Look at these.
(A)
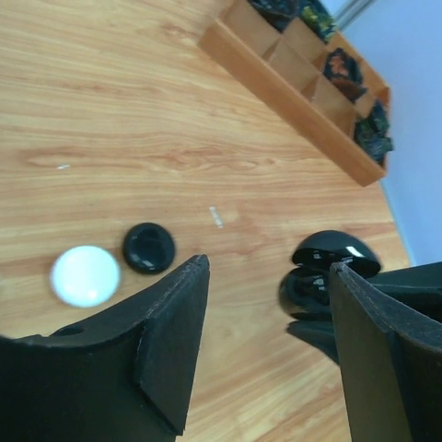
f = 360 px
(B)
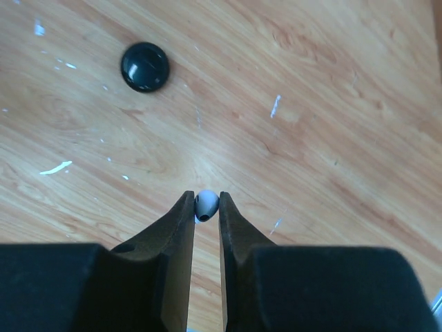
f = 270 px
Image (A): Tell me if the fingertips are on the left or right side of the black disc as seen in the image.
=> Right.
